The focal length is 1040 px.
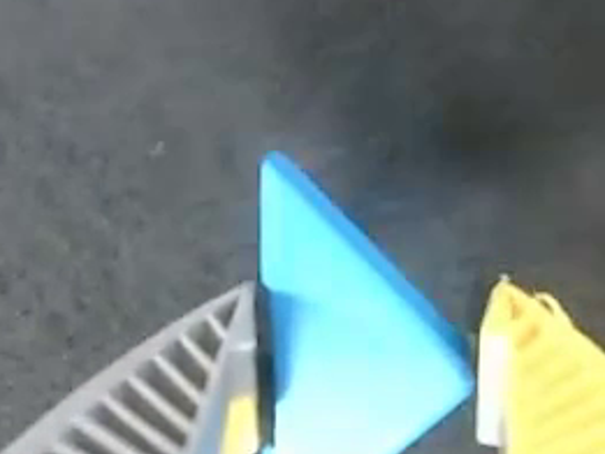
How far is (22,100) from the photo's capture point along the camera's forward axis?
0.158 meters

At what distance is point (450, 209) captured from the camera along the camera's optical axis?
15.4cm

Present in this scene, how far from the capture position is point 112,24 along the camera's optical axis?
152 mm

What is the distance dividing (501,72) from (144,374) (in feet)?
0.220

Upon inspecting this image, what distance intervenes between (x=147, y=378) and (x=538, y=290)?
69mm

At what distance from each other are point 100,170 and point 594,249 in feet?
0.245

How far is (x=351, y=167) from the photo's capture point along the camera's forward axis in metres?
0.154

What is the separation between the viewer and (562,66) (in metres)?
0.143

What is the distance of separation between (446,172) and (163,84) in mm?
43

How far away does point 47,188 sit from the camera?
0.534 feet

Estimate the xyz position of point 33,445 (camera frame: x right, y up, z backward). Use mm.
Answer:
(-24, -20, -99)

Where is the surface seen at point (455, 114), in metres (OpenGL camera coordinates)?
(0.022, 0.016, -0.148)

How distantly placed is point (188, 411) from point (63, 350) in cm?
7.0

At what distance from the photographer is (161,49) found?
15.2 centimetres

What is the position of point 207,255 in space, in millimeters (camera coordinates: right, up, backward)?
(-15, -4, -163)

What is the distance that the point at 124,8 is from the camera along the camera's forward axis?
15.0 centimetres

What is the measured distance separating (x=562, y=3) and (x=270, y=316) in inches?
2.31

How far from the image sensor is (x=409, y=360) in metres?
0.122
